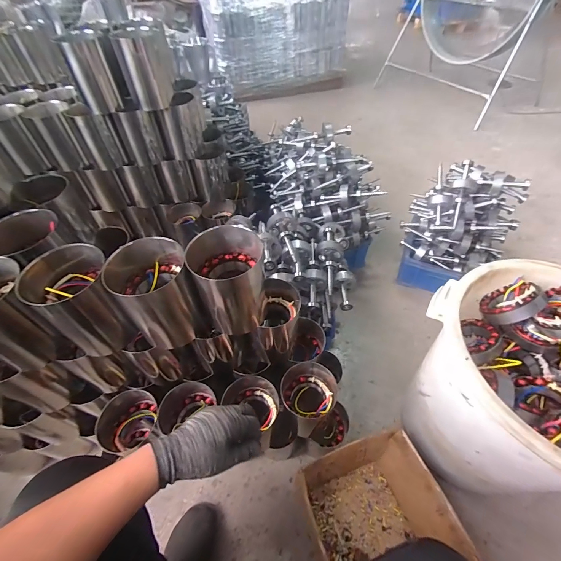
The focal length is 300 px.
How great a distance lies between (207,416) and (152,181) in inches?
34.55

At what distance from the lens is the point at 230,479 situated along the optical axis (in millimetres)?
811

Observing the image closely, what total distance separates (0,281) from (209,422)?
427 millimetres

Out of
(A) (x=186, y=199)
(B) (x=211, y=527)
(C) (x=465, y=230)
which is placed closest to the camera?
(B) (x=211, y=527)

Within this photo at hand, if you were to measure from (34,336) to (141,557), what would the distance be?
15.11 inches

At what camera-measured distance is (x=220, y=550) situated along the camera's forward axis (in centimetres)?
71.4

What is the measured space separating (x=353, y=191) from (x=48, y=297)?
2.957ft

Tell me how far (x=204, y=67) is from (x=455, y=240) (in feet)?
4.256

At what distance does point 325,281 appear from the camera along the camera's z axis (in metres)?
0.785

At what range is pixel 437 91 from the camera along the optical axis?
2.143 metres

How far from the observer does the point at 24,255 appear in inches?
19.83

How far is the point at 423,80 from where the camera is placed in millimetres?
2231

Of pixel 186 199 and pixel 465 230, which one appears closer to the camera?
pixel 465 230

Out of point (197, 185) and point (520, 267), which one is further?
point (197, 185)

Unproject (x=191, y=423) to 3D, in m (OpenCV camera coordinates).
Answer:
(-0.131, 0.211, 0.446)

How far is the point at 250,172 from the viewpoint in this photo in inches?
53.85

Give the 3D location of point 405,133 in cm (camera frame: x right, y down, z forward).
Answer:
(86.8, -102.4, 210.7)

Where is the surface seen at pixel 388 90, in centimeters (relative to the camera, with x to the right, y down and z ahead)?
(82.3, -144.1, 230.5)

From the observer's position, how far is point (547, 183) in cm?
152.8

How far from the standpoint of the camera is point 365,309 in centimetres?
112.6

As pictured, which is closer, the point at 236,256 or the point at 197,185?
the point at 236,256

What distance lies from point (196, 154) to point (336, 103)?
6.096 feet

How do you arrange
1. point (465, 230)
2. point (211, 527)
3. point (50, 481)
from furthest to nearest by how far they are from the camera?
point (465, 230) → point (211, 527) → point (50, 481)
